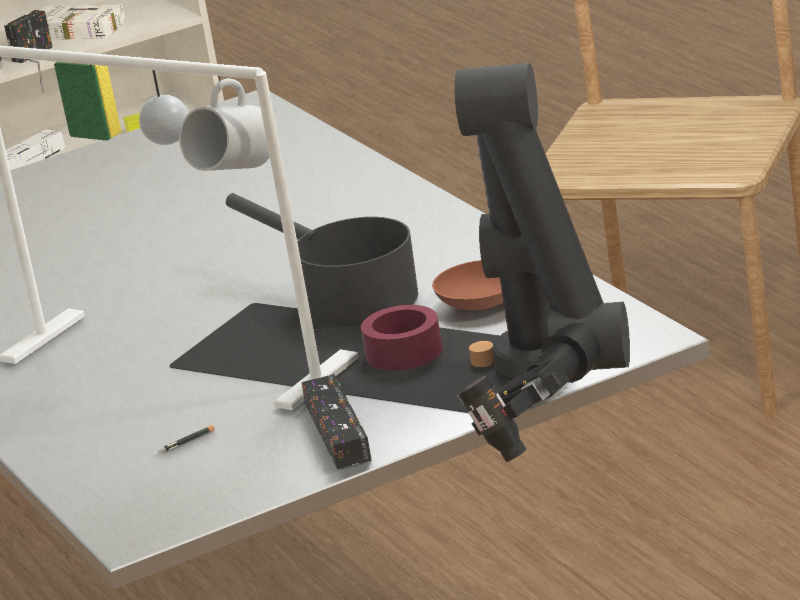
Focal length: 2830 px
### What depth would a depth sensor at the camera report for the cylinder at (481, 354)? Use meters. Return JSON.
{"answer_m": 3.82}

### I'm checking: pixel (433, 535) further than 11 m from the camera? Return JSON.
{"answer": false}

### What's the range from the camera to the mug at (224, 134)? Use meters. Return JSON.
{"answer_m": 3.80}

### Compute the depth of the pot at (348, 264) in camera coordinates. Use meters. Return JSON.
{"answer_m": 4.14}

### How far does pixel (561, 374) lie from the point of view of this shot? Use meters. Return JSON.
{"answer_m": 3.50}

